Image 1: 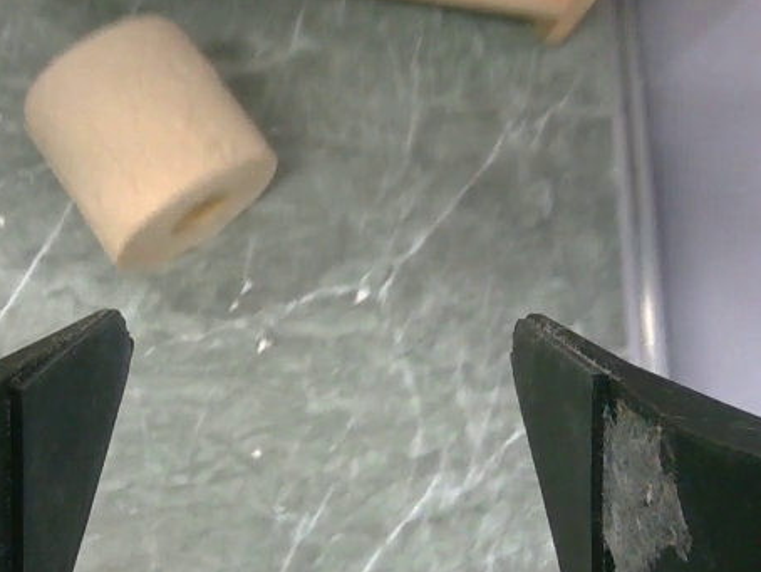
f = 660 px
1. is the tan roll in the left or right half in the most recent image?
left
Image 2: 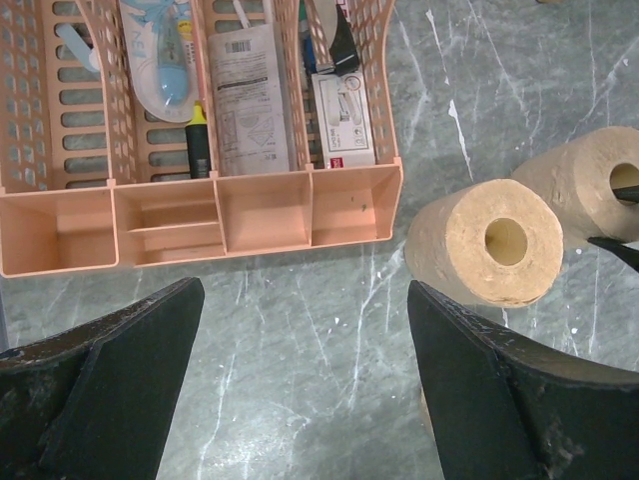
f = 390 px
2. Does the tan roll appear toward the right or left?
right
